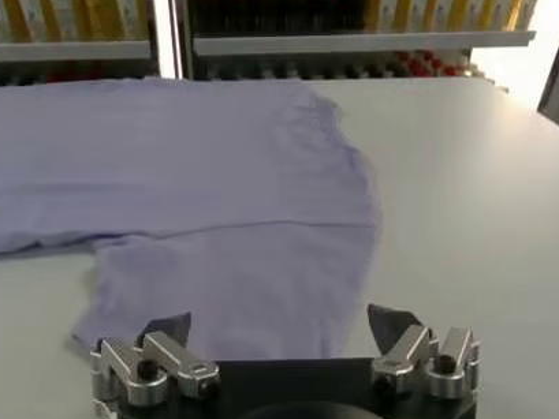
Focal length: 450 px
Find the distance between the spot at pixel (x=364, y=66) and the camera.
It's 140.6 centimetres away.
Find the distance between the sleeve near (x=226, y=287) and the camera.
It's 30.6 centimetres away.
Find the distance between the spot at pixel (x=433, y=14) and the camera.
It's 115.1 centimetres away.
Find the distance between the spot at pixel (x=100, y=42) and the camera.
It's 107.1 centimetres away.
